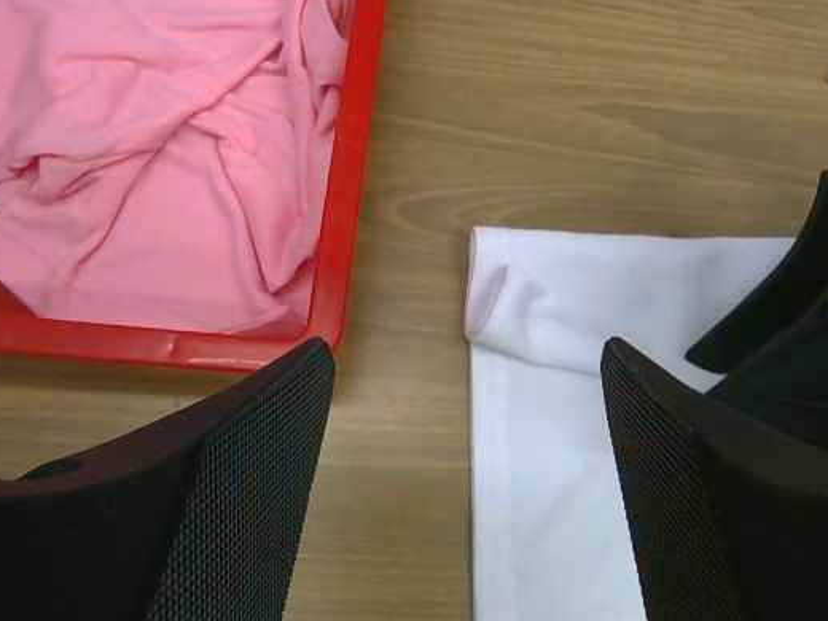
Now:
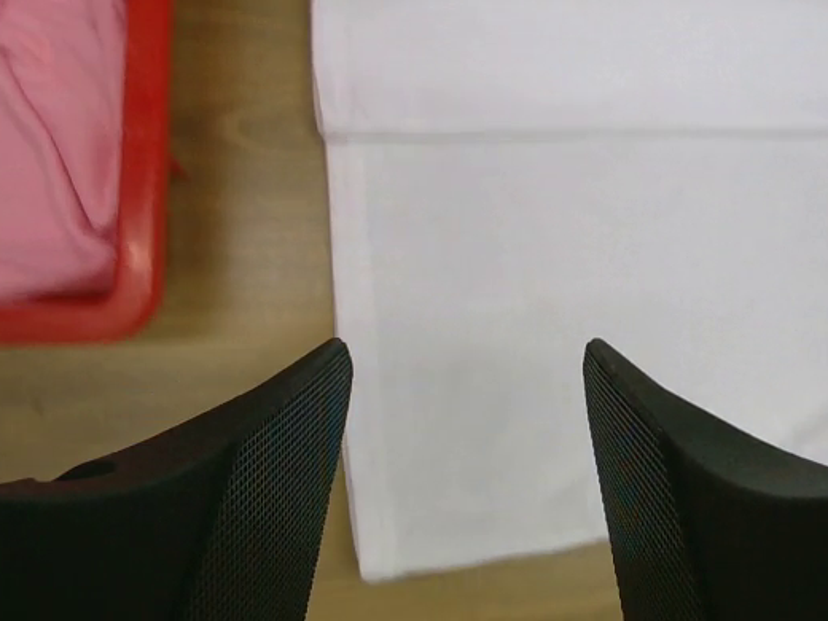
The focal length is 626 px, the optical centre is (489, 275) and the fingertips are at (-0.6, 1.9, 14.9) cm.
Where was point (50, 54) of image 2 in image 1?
[252, 142]
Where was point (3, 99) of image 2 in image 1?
[208, 174]
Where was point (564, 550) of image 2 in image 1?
out of view
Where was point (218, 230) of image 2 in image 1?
[370, 301]
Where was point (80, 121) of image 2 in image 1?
[270, 197]
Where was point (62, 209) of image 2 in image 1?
[243, 268]
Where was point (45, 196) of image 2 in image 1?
[229, 258]
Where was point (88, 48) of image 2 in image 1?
[285, 138]
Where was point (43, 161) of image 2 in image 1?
[233, 227]
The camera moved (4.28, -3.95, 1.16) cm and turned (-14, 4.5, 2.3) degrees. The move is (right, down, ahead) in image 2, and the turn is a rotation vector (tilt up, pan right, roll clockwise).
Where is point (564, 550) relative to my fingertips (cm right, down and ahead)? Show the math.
Same point in image 1: out of view, so can't triangulate
Estimated depth ≈ 32.9 cm
Right of the camera ≈ 4.0 cm
Down from the camera ≈ 14.6 cm
From the fingertips = (right, down, depth) − fingertips = (4.0, 14.6, 32.9) − (-0.6, 1.9, 14.9) = (4.6, 12.7, 18.0) cm
Would the fingertips close on that exact spot? no
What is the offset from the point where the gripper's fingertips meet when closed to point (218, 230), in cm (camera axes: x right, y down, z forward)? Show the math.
Same point in image 1: (370, 301)
Lens distortion: small
Corrected for the turn = (370, 301) rotated by (14, -4.5, -2.3) degrees = (313, 151)
Disparity in x = 313 − 218 = 95 px
Pixels from centre = 313 − 489 = -176 px
Depth = (focal length × move right − pixels from centre × move ahead) ÷ disparity = (626 × 4.28 − (-176) × 1.16) ÷ 95 = (2679.28 − (-204.16)) ÷ 95 = 2883.44 ÷ 95 = 30.4 cm
Right of the camera = (x − centre x) × depth ÷ focal length = (218 − 489) × 30.4 ÷ 626 = -13.2 cm
Down from the camera = (y − centre y) × depth ÷ focal length = (230 − 275) × 30.4 ÷ 626 = -2.2 cm
From the fingertips = (right, down, depth) − fingertips = (-13.2, -2.2, 30.4) − (-0.6, 1.9, 14.9) = (-12.6, -4.1, 15.5) cm
Would the fingertips close on that exact spot? no
